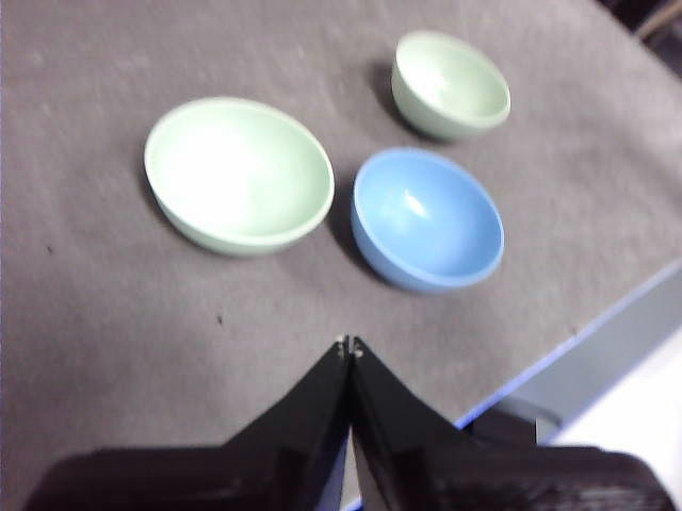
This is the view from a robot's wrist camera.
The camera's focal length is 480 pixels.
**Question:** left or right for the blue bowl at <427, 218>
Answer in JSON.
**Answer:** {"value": "right"}

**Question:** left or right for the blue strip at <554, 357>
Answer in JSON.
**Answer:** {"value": "right"}

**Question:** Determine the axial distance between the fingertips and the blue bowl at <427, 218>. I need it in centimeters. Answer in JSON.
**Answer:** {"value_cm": 33.3}

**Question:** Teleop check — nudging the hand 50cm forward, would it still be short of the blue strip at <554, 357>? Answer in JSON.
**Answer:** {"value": false}

